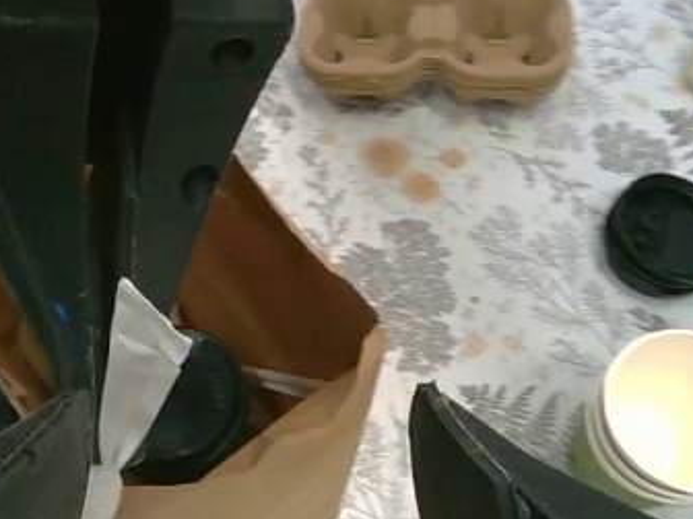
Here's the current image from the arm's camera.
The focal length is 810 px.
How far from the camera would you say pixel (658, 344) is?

I'd estimate 45.9 cm.

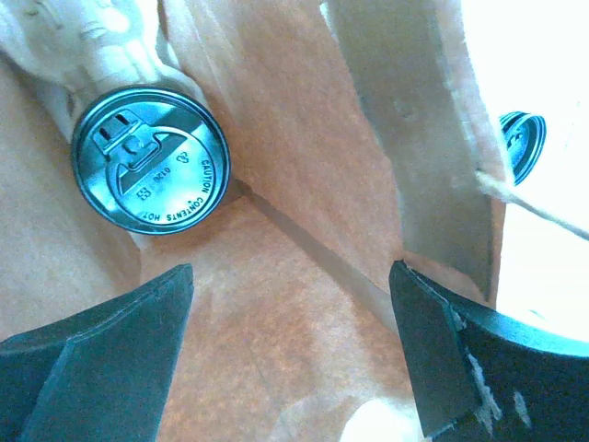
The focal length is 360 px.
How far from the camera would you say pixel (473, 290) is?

I'd estimate 11.4 cm.

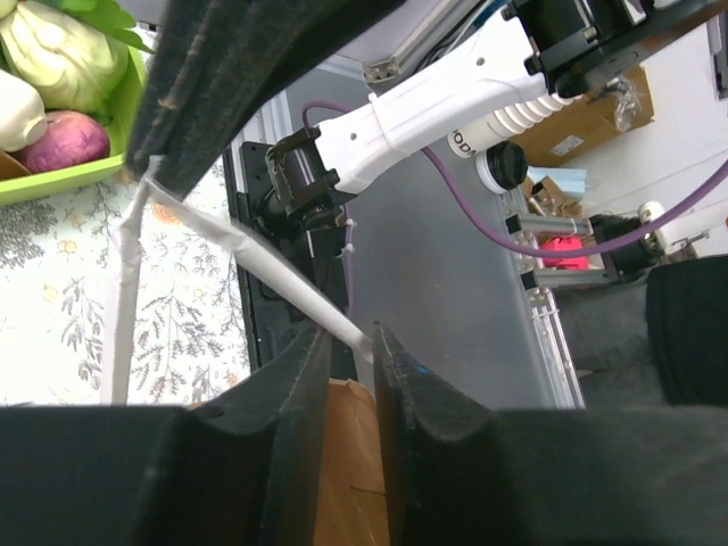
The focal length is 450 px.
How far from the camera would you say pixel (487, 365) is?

I'd estimate 67.7 cm.

